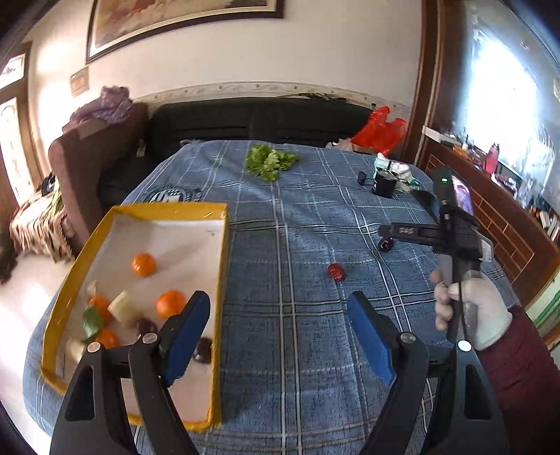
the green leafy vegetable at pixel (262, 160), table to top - 3.3 centimeters
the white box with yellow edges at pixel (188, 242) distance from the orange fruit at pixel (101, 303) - 17.0 centimeters
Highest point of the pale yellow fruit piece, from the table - 3.7 centimeters
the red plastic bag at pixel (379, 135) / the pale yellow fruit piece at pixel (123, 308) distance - 137.4 centimeters
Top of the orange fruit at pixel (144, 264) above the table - 2.9 centimeters
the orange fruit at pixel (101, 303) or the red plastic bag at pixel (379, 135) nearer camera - The orange fruit
